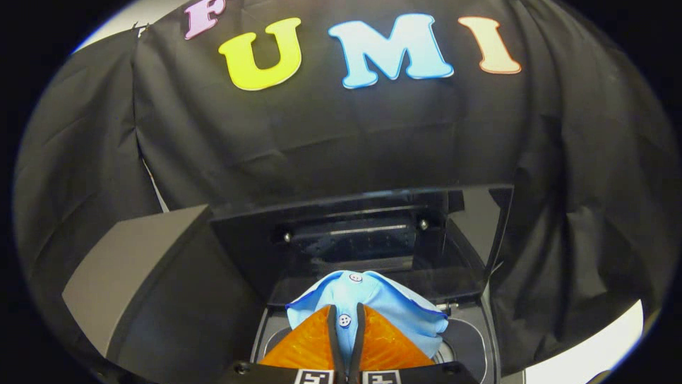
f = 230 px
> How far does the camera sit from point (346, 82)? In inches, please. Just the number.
26.2
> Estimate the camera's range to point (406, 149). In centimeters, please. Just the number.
72.7
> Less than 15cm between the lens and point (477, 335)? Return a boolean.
false
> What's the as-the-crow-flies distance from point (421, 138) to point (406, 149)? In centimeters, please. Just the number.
6.6
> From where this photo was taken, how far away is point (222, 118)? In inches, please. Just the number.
29.1
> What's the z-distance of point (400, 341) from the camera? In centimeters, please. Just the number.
8.2
